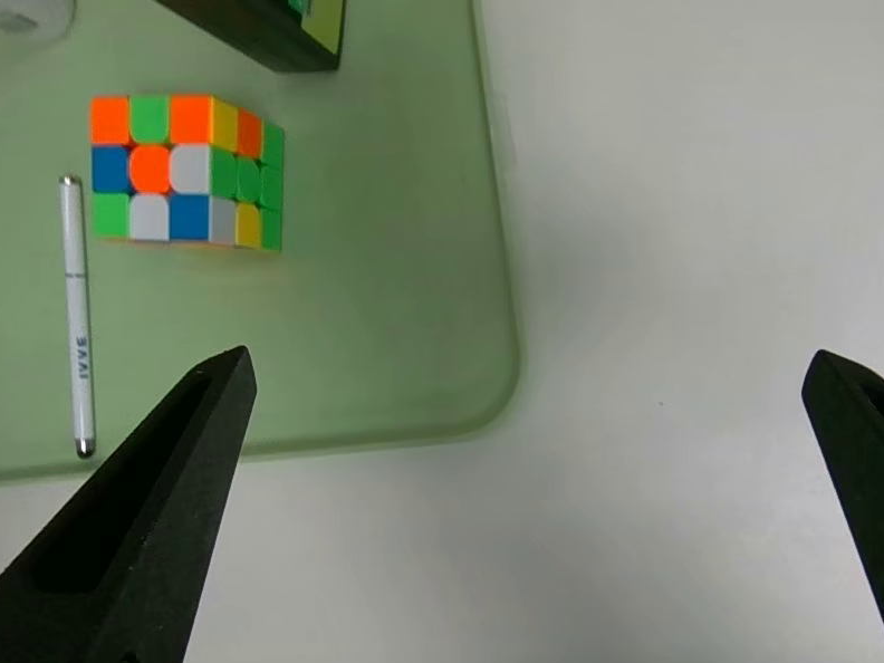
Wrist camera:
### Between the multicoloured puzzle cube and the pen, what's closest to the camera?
the multicoloured puzzle cube

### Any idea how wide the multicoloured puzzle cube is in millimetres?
77mm

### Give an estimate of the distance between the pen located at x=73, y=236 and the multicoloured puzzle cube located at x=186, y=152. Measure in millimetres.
120mm

